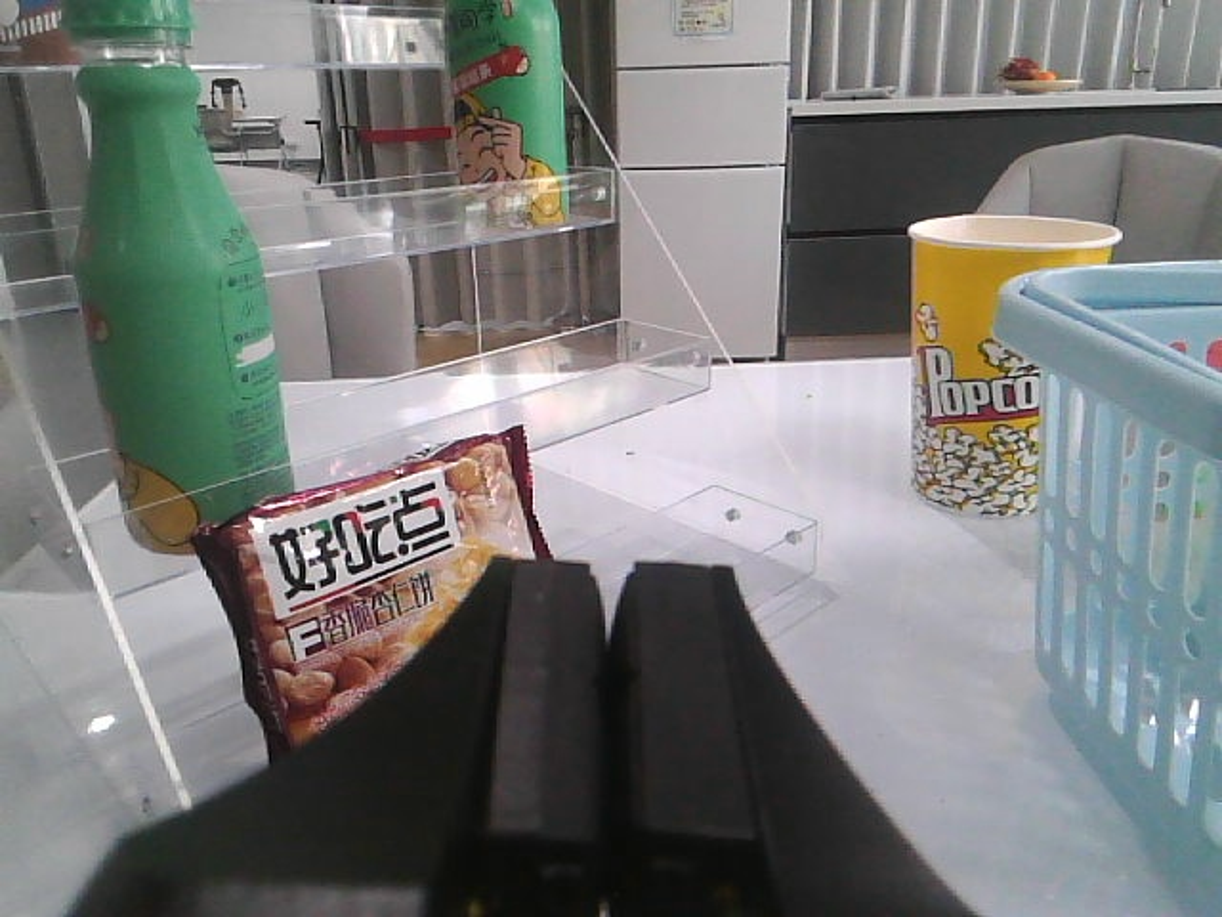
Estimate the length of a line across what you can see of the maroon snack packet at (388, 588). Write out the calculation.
Real size ≈ 13.0 cm
Opposite edges: (238, 639), (542, 537)
Size in pixels = √((542 - 238)² + (639 - 537)²) = 321 px
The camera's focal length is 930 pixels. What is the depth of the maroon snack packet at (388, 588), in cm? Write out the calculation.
Distance from the camera = focal length × real size / size in pixels = 930 × 13.0 / 321 = 37.7 cm
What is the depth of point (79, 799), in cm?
38.2
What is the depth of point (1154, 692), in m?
0.34
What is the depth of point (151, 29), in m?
0.31
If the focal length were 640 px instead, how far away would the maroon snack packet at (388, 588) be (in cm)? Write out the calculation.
Distance from the camera = focal length × real size / size in pixels = 640 × 13.0 / 321 = 25.9 cm
